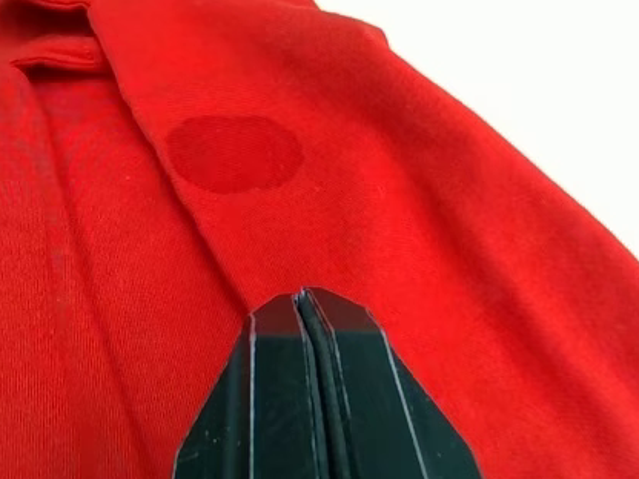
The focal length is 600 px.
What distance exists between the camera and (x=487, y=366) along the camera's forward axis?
107 millimetres

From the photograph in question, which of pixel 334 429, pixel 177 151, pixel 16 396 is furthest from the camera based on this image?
pixel 177 151

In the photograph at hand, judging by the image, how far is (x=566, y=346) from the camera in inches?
4.28

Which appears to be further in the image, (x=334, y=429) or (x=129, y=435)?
(x=129, y=435)

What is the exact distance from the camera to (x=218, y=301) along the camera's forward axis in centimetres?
11.4

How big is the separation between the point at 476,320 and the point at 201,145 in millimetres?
75

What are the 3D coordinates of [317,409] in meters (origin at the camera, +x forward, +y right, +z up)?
(0.064, 0.000, -0.018)

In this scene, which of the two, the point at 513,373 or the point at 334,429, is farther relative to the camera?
the point at 513,373

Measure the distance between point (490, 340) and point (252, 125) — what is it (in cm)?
7.6

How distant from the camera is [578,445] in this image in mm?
98

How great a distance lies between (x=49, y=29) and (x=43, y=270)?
0.370 feet

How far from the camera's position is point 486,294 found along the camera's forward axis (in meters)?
0.116

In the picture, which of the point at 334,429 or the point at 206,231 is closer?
the point at 334,429

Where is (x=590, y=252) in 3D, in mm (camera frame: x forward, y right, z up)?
(120, 52, -3)

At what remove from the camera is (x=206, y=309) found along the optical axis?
0.371 feet

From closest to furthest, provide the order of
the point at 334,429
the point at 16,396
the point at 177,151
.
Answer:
the point at 334,429 → the point at 16,396 → the point at 177,151

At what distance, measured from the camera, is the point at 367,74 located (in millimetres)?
148

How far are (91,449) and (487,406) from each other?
6.5cm

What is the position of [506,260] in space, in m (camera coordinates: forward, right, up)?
(0.119, 0.036, -0.004)

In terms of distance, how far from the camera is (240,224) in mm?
125

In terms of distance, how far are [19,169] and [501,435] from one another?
0.116 meters

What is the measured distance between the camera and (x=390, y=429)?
0.063 metres

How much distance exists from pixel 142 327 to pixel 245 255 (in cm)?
2.4
